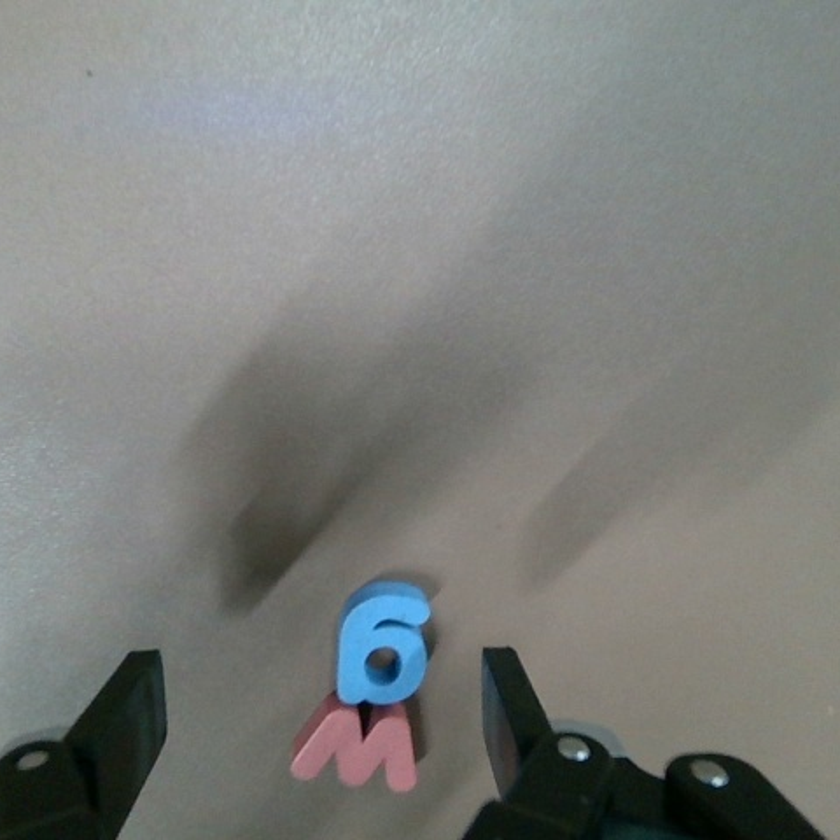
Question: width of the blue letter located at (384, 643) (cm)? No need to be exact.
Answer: Close to 2 centimeters.

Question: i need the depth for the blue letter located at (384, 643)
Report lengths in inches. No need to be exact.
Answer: Approximately 7 inches.

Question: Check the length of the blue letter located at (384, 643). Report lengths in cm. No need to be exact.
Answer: 3 centimeters.

